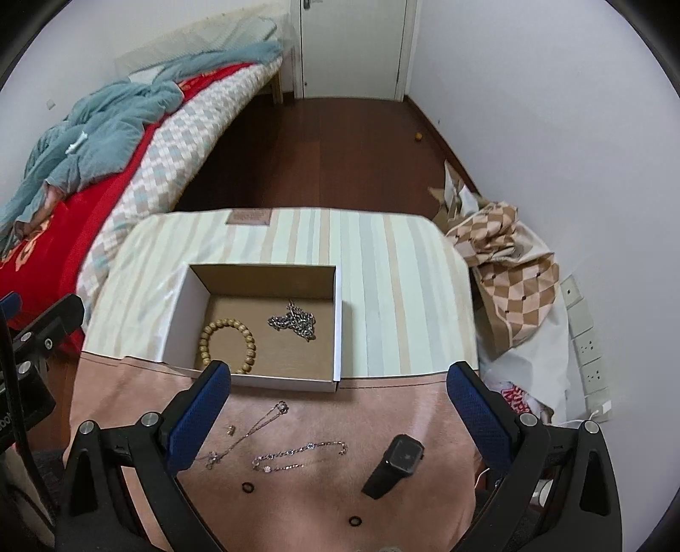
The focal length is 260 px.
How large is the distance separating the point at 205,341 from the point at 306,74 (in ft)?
7.372

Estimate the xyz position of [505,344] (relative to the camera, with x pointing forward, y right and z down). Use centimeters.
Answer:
(56.1, 43.1, 14.4)

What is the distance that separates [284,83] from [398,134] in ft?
3.677

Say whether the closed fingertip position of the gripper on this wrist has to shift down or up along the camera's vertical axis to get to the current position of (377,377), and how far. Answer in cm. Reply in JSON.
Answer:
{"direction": "down", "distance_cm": 6.4}

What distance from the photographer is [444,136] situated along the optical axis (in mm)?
1308

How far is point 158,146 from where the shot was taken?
50.9cm

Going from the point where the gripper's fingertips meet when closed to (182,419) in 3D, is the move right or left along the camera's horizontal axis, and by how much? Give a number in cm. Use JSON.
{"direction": "left", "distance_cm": 4.9}

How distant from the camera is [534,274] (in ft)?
1.907

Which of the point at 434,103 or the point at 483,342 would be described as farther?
the point at 434,103

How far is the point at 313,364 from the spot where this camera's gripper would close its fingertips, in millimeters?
169

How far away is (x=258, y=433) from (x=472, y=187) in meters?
1.320

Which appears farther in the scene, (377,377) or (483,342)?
(483,342)

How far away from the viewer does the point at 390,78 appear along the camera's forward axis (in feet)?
5.384

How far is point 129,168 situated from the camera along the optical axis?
17.45 inches

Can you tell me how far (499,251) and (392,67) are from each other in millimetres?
1945

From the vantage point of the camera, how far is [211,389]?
84 mm

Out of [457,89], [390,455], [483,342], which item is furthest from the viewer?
[457,89]

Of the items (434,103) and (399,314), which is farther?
(434,103)

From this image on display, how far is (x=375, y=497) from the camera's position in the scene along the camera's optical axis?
0.197 meters

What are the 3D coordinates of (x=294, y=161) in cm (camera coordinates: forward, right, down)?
(124.6, -22.5, -66.5)

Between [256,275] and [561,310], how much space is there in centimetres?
79.9

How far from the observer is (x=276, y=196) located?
1.096m

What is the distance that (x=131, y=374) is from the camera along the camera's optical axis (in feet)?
0.852

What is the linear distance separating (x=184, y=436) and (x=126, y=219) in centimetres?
53.7

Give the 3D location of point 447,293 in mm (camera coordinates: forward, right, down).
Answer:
(335, 150, 6)

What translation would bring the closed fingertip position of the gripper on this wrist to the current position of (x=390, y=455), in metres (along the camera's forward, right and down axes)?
(0.071, 0.047, 0.115)

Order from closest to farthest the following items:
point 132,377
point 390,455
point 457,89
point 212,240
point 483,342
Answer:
point 390,455
point 132,377
point 212,240
point 483,342
point 457,89
